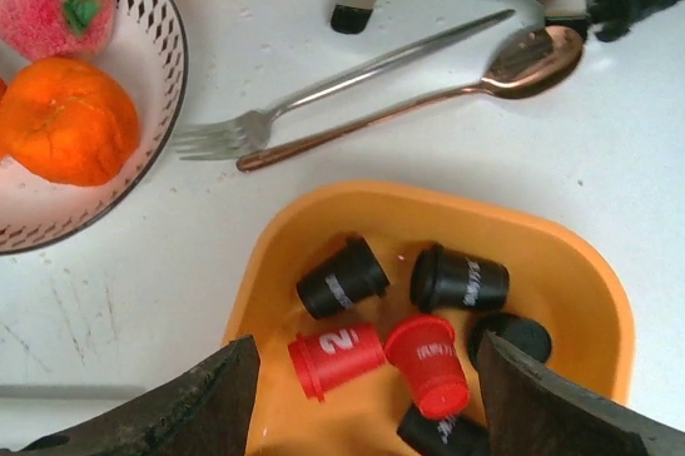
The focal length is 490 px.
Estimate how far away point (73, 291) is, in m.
0.293
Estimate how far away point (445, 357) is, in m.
0.227
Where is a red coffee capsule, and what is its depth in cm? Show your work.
Pixel: (420, 346)
Opposite edges: (413, 316), (439, 419)
Span in pixels = sqrt((439 - 413)^2 + (419 - 316)^2) = 106 px
Real span: about 4.9 cm
Depth = focal length * real span / span in pixels = 490 * 4.9 / 106 = 22.7 cm
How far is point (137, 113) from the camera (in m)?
0.301
